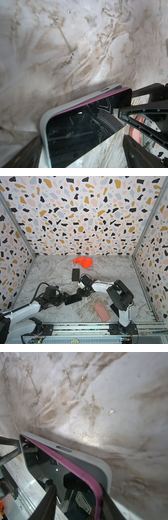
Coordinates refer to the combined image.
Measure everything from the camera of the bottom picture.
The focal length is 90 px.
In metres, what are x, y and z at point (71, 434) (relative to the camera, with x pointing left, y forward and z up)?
(0.014, 0.102, 0.002)

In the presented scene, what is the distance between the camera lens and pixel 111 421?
76mm

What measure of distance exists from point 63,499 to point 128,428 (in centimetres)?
9.7

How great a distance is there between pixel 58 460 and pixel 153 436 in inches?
2.98

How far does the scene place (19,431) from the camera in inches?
6.54

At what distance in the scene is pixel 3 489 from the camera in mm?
88

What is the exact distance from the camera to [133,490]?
0.268 feet

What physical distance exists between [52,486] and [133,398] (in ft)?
0.310

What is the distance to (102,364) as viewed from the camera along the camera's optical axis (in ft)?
0.225

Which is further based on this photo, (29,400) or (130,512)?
(29,400)

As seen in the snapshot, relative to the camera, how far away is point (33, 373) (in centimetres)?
10.9

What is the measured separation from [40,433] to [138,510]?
136 millimetres

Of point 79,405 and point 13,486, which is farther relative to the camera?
point 13,486

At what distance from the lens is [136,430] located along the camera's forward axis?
6.9 cm

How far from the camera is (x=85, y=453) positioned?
0.317ft

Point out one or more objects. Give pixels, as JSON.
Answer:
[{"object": "grey phone case", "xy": [96, 466]}, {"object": "screen", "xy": [53, 475]}]

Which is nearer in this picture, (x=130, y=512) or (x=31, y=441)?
(x=130, y=512)

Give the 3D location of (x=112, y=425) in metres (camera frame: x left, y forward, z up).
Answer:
(-0.022, 0.077, 0.008)
